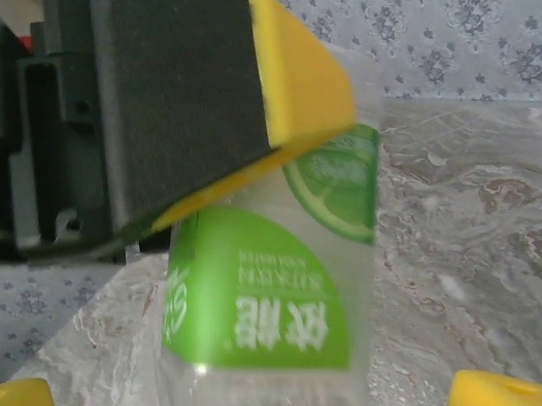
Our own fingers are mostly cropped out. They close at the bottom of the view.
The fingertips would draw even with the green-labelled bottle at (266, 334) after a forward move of 0.5 inches.
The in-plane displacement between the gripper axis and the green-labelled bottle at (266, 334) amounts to 0.2 inches to the right and 0.3 inches up.
